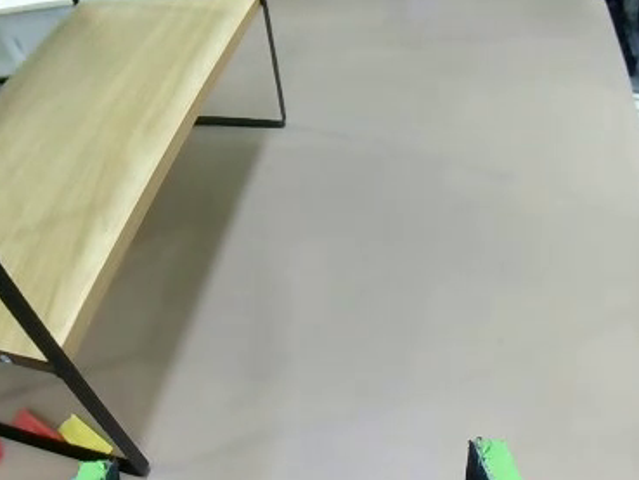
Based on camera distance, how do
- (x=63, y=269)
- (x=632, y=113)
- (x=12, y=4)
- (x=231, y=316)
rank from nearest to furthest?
(x=63, y=269)
(x=231, y=316)
(x=632, y=113)
(x=12, y=4)

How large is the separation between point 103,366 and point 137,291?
7.9 cm

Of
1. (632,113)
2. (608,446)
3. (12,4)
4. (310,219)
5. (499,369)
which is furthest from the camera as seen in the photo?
(12,4)

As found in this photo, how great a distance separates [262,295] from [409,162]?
210 millimetres

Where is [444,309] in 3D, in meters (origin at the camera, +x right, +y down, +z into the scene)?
(0.102, 0.055, 0.503)

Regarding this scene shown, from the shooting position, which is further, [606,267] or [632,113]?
[632,113]

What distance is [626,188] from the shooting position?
579 millimetres

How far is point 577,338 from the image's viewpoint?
472 millimetres

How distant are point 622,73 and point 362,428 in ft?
1.844

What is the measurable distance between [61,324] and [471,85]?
545 millimetres

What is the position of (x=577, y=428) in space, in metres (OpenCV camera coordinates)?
(0.192, 0.134, 0.422)

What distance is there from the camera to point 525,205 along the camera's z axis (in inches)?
22.51

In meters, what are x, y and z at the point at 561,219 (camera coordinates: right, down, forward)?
(0.226, -0.021, 0.557)

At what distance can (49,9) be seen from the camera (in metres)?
1.082

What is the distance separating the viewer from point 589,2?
84.0 cm

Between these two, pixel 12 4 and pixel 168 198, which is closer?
pixel 168 198

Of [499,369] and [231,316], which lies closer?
[499,369]

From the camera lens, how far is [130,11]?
0.562 m

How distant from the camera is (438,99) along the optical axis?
690 mm

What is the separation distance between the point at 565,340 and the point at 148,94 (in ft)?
1.236

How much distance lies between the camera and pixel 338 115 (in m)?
0.684

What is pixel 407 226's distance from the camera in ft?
1.856

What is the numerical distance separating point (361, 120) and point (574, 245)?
0.264 m
